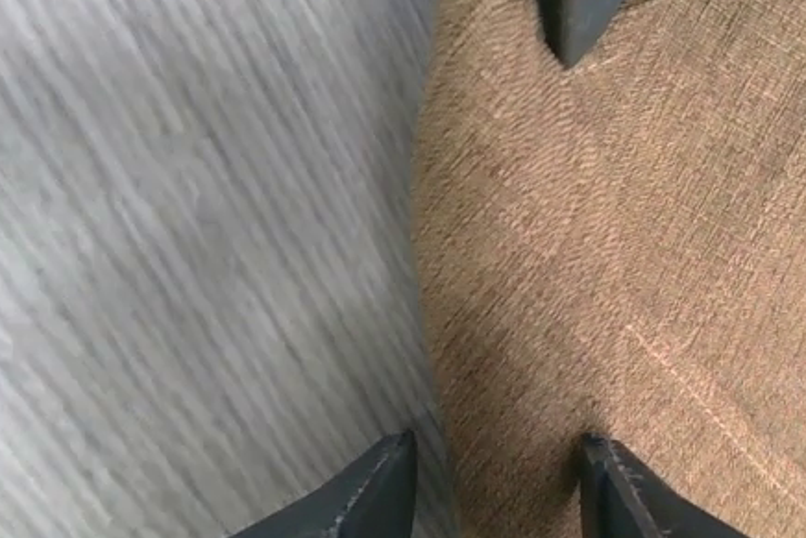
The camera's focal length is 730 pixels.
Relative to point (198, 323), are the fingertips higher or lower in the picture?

Lower.

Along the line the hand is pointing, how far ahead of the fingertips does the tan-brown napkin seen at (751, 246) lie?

About 2.6 inches.

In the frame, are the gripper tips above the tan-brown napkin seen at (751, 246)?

No.

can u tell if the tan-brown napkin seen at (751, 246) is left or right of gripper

Right.

